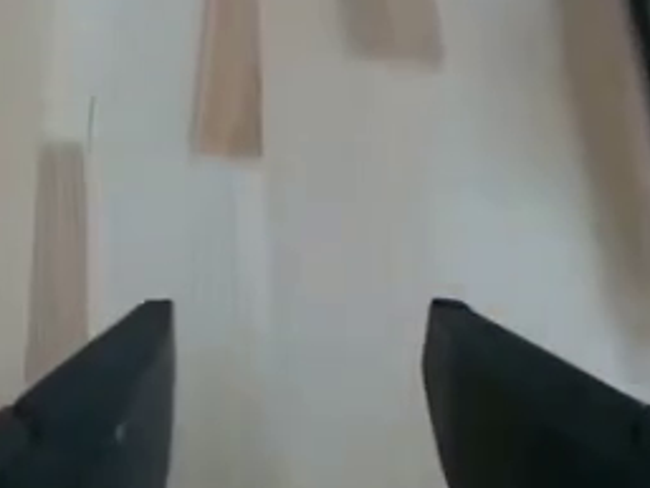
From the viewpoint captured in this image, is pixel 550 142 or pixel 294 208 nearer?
pixel 294 208

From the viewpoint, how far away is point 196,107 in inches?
6.36

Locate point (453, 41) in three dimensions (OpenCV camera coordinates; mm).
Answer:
(29, -46, 189)

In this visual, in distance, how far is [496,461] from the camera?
0.289 feet

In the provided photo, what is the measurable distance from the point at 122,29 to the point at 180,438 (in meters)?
0.081

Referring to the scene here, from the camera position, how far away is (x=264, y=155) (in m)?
0.164

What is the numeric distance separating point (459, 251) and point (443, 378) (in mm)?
74

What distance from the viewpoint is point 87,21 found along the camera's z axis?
0.158 meters

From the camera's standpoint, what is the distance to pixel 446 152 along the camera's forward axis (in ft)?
0.589

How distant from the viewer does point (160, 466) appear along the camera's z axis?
0.093 metres

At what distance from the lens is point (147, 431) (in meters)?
0.083

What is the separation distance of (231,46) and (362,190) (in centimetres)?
4.0

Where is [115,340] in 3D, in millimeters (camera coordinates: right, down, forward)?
(-24, 11, 90)

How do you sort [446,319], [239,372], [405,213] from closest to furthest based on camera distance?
[446,319]
[239,372]
[405,213]

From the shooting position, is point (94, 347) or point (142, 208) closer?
point (94, 347)

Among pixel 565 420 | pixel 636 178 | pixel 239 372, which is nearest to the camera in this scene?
pixel 565 420

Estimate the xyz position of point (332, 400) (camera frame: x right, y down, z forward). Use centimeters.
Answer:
(0.1, 2.9, 15.4)

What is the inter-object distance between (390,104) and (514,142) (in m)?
0.030

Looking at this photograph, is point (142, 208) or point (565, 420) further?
point (142, 208)

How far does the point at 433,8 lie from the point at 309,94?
0.041 m

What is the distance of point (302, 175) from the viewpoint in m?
0.166

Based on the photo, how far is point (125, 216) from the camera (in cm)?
15.0
